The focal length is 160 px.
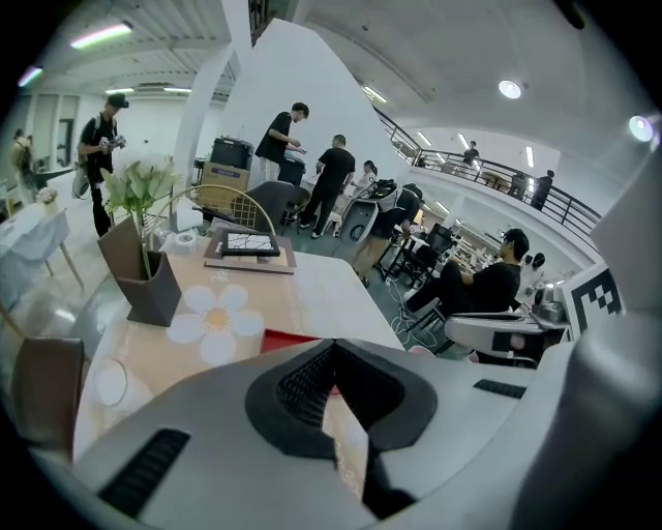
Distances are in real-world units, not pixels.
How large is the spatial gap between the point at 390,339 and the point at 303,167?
8.377ft

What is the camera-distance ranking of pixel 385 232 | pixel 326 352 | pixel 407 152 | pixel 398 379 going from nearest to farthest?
pixel 398 379, pixel 326 352, pixel 385 232, pixel 407 152

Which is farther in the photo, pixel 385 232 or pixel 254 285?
pixel 385 232

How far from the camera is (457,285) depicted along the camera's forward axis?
1.081 meters

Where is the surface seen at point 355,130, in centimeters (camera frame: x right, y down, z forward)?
(47.5, -273.4, 261.8)

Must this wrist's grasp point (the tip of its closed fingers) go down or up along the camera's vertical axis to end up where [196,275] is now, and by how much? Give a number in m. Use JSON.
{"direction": "up", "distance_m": 0.026}

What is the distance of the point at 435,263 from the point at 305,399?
2.822 m

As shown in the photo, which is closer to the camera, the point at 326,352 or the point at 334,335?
the point at 326,352

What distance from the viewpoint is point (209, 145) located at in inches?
73.15

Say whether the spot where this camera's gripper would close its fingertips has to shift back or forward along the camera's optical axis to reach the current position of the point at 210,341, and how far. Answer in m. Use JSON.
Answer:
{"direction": "forward", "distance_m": 0.093}

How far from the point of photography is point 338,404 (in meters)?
0.200

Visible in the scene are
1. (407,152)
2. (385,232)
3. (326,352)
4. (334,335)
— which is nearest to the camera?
(326,352)

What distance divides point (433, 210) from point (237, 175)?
5.042 meters

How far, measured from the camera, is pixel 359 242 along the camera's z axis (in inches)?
52.46

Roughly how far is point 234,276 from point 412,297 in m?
1.772

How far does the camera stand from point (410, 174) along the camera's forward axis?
4.535 m

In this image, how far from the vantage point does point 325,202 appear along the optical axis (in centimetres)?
234.1

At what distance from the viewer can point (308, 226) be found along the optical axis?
2.743 m

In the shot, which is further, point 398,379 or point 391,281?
point 391,281

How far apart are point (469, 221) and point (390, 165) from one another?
8.832 feet

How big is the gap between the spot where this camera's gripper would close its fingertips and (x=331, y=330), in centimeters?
23.5

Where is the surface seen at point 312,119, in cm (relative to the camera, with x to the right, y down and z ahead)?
(-34.3, -257.7, 218.5)

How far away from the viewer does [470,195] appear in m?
3.283

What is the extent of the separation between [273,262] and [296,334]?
0.669ft

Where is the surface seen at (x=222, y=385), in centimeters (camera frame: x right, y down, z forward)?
(-4.7, 5.3, 4.9)

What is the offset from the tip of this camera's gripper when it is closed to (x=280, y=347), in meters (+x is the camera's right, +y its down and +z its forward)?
(-0.098, 0.093, 0.138)

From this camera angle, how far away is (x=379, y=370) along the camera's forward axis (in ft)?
0.219
